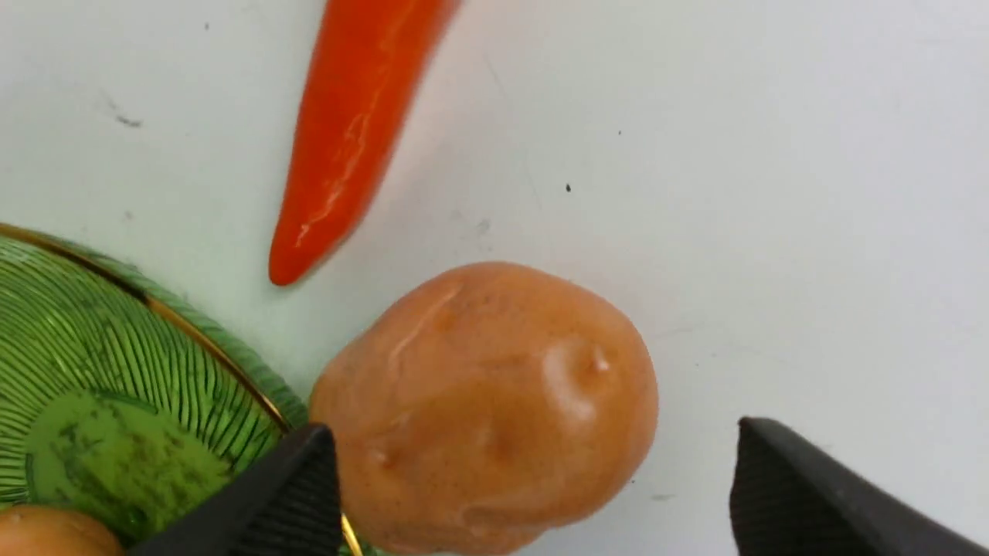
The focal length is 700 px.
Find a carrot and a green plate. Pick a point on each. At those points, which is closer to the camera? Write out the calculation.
Carrot: pixel (339, 140), depth ≈ 17.8 cm
Green plate: pixel (116, 363), depth ≈ 24.3 cm
Depths: 17.8 < 24.3
Answer: carrot
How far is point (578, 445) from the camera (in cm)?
14.0
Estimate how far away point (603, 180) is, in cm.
18.3
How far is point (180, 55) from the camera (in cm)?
20.7
